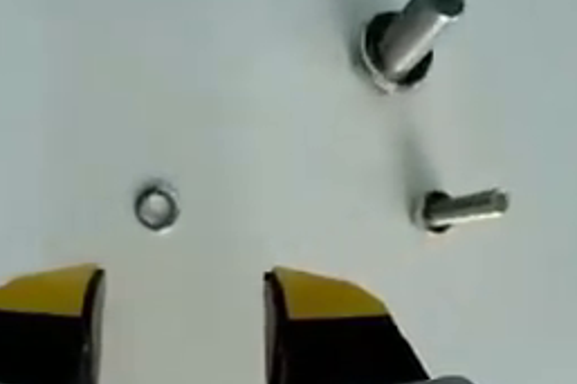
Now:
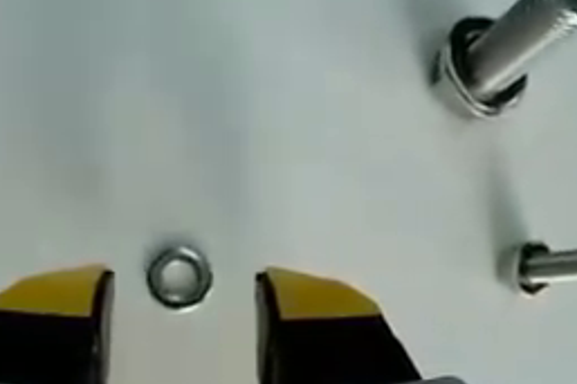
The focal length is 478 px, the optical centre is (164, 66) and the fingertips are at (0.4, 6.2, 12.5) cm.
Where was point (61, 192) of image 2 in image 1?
[70, 168]
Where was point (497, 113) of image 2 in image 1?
[408, 89]
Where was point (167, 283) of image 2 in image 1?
[149, 209]
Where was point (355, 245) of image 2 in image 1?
[289, 197]
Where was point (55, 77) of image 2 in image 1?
[66, 70]
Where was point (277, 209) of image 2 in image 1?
[228, 163]
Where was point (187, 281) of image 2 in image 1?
[163, 209]
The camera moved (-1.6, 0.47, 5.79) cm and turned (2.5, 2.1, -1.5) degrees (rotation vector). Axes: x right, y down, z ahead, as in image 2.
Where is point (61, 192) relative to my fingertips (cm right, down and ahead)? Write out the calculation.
Same point in image 1: (70, 168)
Lens distortion: too large to triangulate
Depth: about 14.5 cm
Right of the camera: about -3.2 cm
Down from the camera: about 4.0 cm
Offset = (right, down, depth) - fingertips = (-3.2, 4.0, 14.5) - (0.4, 6.2, 12.5) = (-3.6, -2.2, 2.0) cm
Between the fingers? no
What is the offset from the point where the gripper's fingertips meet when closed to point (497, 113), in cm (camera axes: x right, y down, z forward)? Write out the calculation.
Same point in image 1: (408, 89)
Lens distortion: too large to triangulate
Depth: about 13.1 cm
Right of the camera: about 11.1 cm
Down from the camera: about 1.6 cm
Offset = (right, down, depth) - fingertips = (11.1, 1.6, 13.1) - (0.4, 6.2, 12.5) = (10.7, -4.6, 0.6) cm
Between the fingers? no
